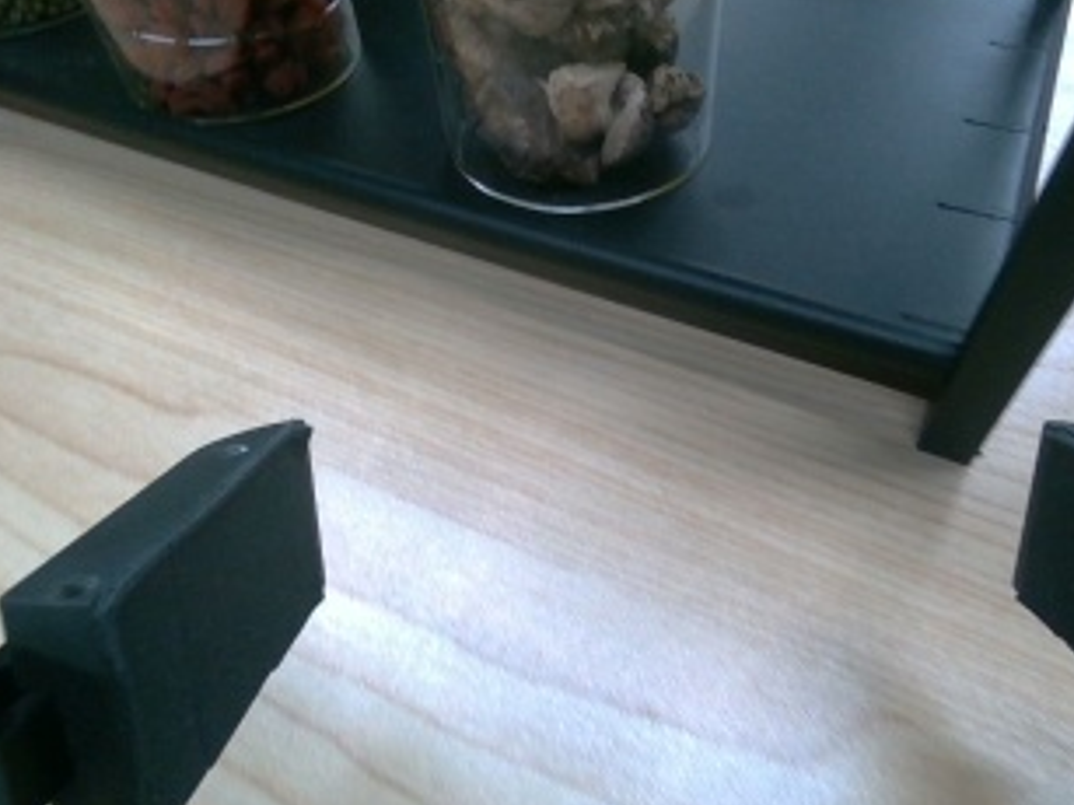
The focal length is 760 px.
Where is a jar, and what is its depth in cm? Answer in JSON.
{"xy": [575, 57], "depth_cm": 15.0}
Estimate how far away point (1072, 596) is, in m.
0.085
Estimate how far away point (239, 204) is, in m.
0.194
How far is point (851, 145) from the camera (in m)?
0.187
